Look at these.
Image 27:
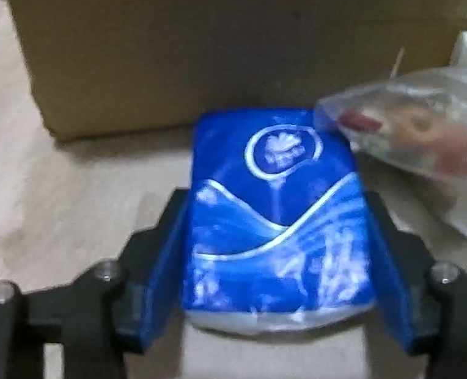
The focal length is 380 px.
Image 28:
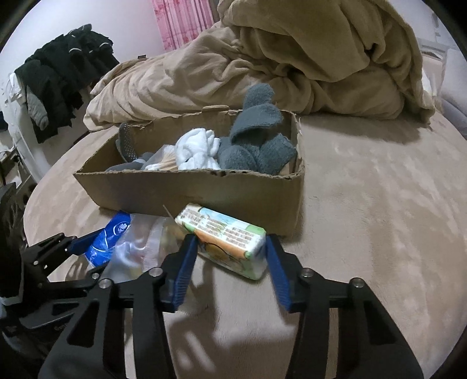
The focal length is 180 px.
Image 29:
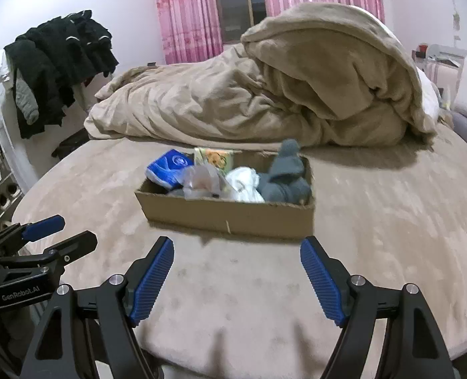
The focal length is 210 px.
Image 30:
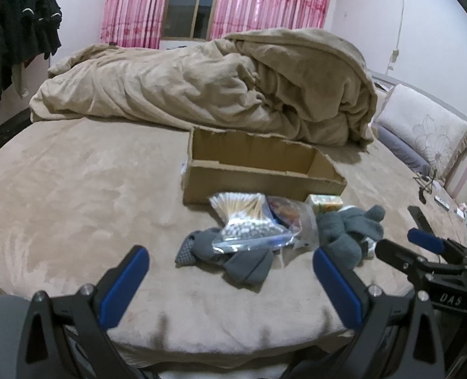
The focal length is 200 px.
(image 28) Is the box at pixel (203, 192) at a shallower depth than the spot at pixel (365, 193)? yep
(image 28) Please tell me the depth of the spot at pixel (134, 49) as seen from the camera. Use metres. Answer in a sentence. Judging by eye, the spot at pixel (134, 49) is 1.697 meters from the camera.
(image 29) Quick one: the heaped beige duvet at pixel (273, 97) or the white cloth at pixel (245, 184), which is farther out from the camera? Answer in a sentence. Given the white cloth at pixel (245, 184) and the heaped beige duvet at pixel (273, 97), the farther one from the lens is the heaped beige duvet.
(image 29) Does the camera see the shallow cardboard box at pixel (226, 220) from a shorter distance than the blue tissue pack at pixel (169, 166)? yep
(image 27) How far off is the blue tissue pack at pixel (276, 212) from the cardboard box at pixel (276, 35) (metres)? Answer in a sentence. The vector from the cardboard box at pixel (276, 35) to the blue tissue pack at pixel (276, 212) has a length of 0.055 meters.
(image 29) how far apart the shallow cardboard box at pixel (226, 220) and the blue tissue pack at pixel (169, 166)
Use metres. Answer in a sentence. Between the shallow cardboard box at pixel (226, 220) and the blue tissue pack at pixel (169, 166), the distance is 0.134 meters.
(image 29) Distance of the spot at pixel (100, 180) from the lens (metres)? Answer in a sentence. Seen from the camera, the spot at pixel (100, 180) lies at a depth of 0.455 meters.
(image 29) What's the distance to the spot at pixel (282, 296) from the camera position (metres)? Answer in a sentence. From where the picture was taken, the spot at pixel (282, 296) is about 0.213 meters away.
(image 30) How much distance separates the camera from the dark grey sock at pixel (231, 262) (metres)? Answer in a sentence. The z-distance from the camera to the dark grey sock at pixel (231, 262) is 0.192 meters.
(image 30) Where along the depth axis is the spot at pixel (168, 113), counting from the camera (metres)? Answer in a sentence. The estimated depth of the spot at pixel (168, 113) from the camera is 0.461 meters.
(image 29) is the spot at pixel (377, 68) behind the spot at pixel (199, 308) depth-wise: yep
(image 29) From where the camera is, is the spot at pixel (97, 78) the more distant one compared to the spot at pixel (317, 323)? yep
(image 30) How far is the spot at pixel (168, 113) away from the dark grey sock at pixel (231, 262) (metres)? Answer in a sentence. A string stretched from the spot at pixel (168, 113) to the dark grey sock at pixel (231, 262) would measure 0.414 meters.
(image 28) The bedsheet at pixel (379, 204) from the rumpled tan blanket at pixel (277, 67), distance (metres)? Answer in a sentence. The real-world distance between the bedsheet at pixel (379, 204) and the rumpled tan blanket at pixel (277, 67) is approximately 0.316 meters.
